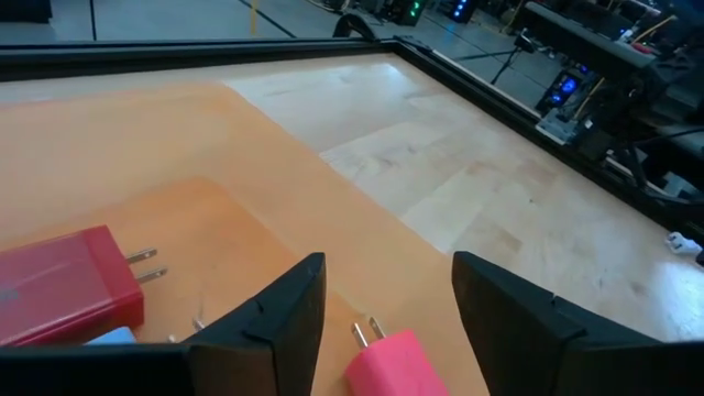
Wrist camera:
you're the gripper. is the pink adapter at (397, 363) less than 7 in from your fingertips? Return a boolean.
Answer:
true
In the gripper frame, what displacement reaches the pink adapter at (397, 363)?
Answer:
0.9 cm to the right, then 6.8 cm down, then 3.0 cm forward
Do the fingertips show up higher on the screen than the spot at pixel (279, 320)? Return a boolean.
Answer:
true
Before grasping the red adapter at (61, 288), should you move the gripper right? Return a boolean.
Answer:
false
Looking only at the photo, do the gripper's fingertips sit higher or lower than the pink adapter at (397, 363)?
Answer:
higher
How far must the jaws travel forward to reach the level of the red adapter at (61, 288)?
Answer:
about 2.0 cm
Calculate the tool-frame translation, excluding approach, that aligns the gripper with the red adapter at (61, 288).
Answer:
12.4 cm to the left, then 2.3 cm down
